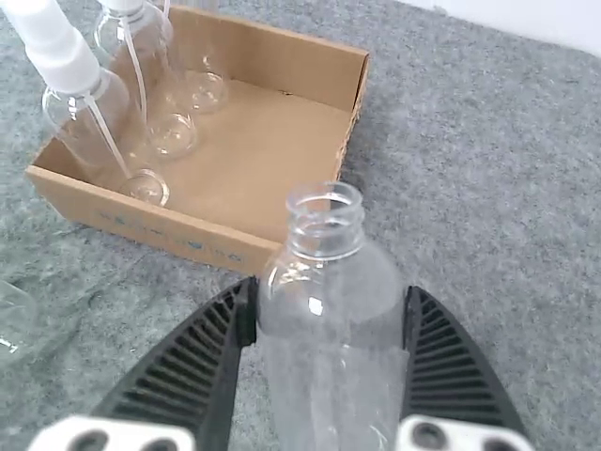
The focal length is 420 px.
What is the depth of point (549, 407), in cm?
25.2
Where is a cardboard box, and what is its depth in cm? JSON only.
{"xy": [278, 136], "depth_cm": 34.2}
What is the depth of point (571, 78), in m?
0.401
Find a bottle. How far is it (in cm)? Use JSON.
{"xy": [331, 303], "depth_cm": 12.2}
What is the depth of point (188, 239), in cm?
25.2
